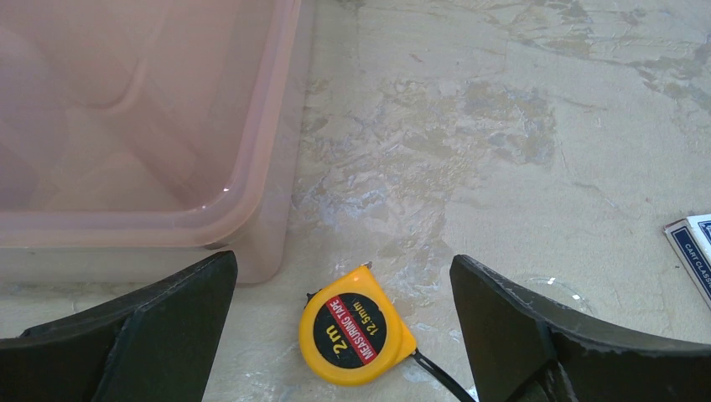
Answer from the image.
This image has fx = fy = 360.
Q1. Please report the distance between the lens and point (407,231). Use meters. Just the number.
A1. 0.246

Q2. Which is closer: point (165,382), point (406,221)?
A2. point (165,382)

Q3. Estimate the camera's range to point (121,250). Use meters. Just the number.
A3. 0.137

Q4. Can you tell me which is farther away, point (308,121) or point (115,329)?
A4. point (308,121)

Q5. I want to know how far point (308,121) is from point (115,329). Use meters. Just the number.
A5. 0.237

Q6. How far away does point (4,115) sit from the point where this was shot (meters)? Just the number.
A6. 0.086

